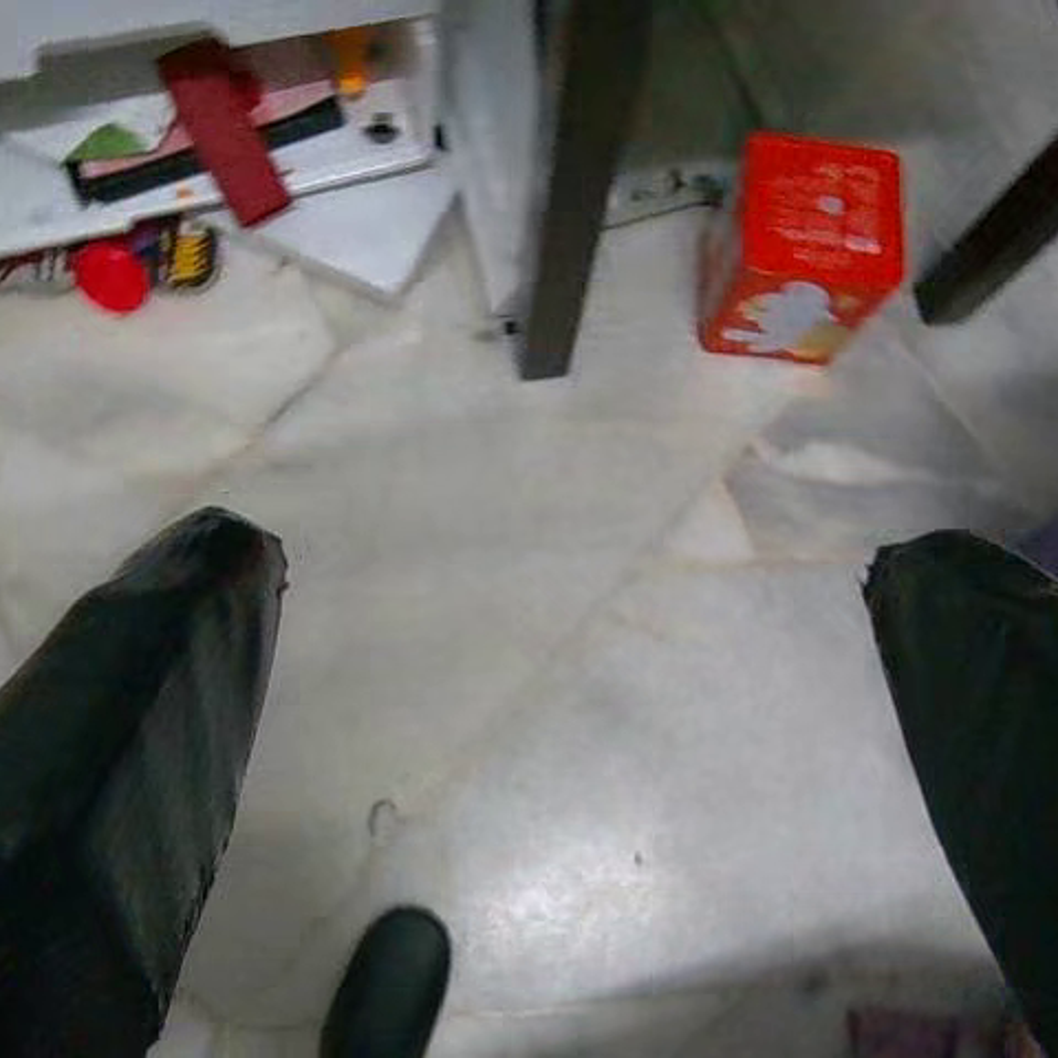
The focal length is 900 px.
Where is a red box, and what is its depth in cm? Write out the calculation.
Position in the image: (803, 254)
Endpoints: (792, 358), (815, 139)
Size in the image = sqrt((815 - 792)**2 + (358 - 139)**2) = 220 px
Real size ~ 16.6 cm
Depth = focal length * real size / size in the image = 900 * 16.6 / 220 = 67.9 cm
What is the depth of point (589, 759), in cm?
65.0
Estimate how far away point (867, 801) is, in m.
0.652
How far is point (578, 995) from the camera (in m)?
0.595
